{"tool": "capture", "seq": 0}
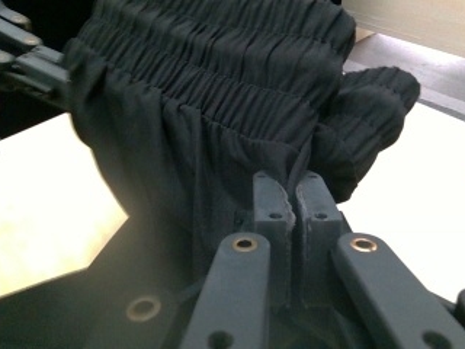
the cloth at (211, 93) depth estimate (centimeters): 12.8
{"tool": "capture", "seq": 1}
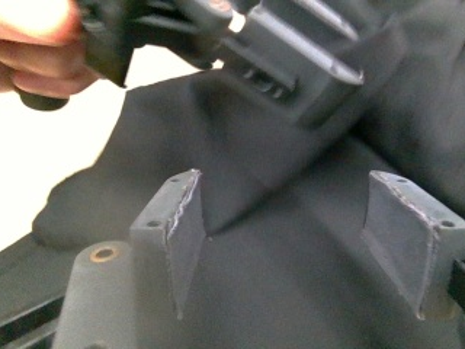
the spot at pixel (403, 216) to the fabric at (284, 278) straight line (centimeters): 8.5
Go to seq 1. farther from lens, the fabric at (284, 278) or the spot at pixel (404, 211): fabric at (284, 278)
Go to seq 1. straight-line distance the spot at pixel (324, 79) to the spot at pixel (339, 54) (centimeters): 3.9
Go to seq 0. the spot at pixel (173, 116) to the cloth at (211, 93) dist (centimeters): 1.9
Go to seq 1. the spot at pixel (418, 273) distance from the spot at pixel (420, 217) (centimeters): 1.3
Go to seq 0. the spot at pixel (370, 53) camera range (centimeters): 187.6
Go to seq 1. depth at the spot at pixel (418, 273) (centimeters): 6.7
